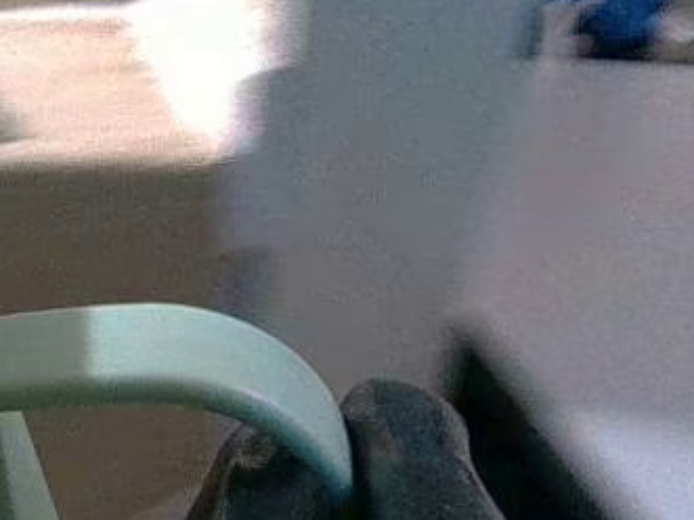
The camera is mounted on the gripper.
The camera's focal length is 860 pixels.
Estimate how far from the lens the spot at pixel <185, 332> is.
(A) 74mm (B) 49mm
A

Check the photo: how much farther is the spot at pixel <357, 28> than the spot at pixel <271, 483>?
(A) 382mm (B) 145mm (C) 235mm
C

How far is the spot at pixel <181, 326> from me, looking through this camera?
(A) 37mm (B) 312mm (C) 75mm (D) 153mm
C

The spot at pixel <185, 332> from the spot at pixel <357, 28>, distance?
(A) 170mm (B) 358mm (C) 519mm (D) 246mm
D

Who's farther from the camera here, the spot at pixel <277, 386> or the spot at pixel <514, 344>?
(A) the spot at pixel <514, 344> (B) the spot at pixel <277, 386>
A

